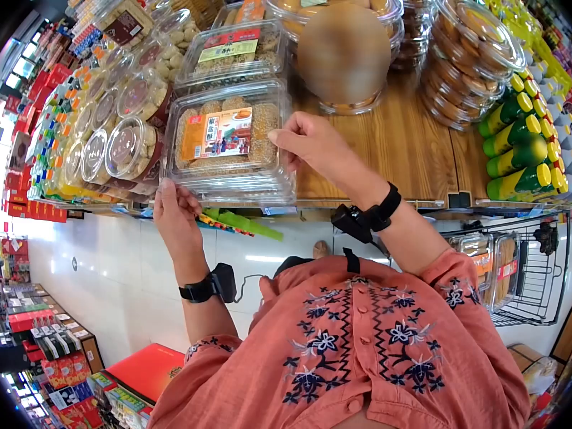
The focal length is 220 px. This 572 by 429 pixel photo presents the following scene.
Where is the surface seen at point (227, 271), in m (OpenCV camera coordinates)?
(-0.098, 0.095, 0.352)

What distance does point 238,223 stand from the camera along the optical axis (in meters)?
0.79

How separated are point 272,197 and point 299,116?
0.874 ft

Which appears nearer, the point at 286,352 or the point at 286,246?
the point at 286,352

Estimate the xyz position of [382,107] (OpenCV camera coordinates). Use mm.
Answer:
(279, -308, 536)

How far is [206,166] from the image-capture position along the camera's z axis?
0.33 meters

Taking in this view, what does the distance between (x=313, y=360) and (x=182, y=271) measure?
0.25 m

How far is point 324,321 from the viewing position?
0.22 meters

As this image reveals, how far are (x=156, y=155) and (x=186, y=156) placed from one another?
0.214 feet

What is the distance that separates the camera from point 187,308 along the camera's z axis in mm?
333

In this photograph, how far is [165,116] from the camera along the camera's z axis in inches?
14.10

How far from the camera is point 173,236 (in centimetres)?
31.2

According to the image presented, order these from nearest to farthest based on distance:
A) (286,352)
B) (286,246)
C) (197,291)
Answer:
(286,352)
(197,291)
(286,246)

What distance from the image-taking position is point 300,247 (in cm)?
136.8

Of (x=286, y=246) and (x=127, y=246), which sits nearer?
(x=286, y=246)

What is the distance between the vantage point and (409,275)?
0.28m

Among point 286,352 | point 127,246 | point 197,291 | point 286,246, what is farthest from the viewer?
point 127,246

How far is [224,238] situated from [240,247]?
0.412 ft

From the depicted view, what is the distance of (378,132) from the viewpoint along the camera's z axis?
535mm

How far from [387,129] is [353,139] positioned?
108 mm

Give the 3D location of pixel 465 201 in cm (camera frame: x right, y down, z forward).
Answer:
(52.5, -3.7, 48.4)

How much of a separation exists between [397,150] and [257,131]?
40.6 cm
